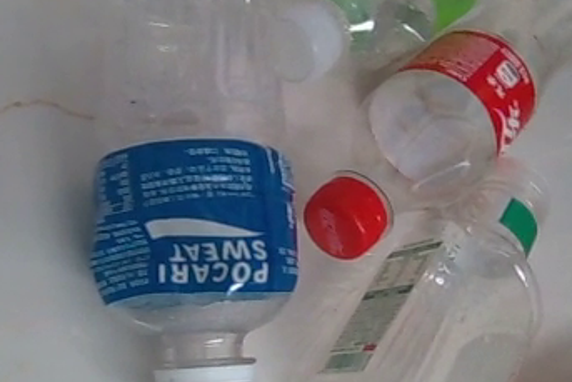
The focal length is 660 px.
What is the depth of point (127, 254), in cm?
19.8
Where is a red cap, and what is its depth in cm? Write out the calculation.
Pixel: (349, 212)
Opposite edges: (318, 246), (377, 187)
Span in the image = √((377 - 318)² + (246 - 187)²) = 83 px
True span ≈ 3.2 cm
Distance from the camera = focal length · true span / span in the image = 660 · 3.2 / 83 = 25.4 cm
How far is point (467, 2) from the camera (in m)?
0.305
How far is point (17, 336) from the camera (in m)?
0.208
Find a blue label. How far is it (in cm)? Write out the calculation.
Pixel: (197, 216)
Opposite edges: (97, 223), (294, 216)
Span in the image = √((294 - 97)² + (223 - 216)²) = 197 px
True span ≈ 6.1 cm
Distance from the camera = focal length · true span / span in the image = 660 · 6.1 / 197 = 20.4 cm
